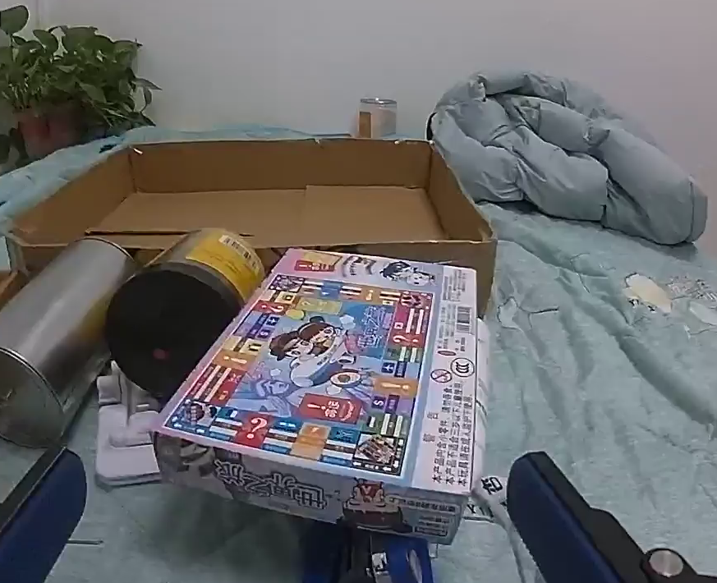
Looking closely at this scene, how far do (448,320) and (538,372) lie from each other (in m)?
0.14

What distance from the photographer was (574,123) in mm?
653

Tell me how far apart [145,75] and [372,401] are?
1.15 m

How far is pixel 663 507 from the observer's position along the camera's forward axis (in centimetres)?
23.6

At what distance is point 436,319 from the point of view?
25.7 centimetres

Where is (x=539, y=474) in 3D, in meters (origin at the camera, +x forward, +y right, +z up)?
(0.092, 0.037, -0.036)

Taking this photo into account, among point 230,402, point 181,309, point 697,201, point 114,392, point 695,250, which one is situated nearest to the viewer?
point 230,402

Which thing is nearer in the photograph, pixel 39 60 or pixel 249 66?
pixel 39 60

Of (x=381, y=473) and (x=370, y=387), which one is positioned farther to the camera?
(x=370, y=387)

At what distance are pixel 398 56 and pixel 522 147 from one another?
545mm

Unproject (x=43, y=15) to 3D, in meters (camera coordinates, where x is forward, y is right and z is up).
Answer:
(0.962, -0.777, 0.725)

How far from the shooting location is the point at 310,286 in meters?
0.28

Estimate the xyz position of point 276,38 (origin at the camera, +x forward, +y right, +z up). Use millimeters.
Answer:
(1045, -174, 584)

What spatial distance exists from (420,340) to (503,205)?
1.671ft

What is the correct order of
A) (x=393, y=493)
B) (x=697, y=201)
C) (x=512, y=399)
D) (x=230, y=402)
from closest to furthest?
1. (x=393, y=493)
2. (x=230, y=402)
3. (x=512, y=399)
4. (x=697, y=201)

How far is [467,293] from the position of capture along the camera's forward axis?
28.3 cm

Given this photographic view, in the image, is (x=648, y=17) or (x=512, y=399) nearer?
(x=512, y=399)

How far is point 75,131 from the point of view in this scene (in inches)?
40.15

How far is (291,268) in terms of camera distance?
303 mm

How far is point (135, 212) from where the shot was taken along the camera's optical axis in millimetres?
614

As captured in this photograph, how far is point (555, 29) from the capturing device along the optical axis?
3.421 ft

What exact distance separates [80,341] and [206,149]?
428 mm

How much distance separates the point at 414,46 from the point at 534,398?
97.1cm
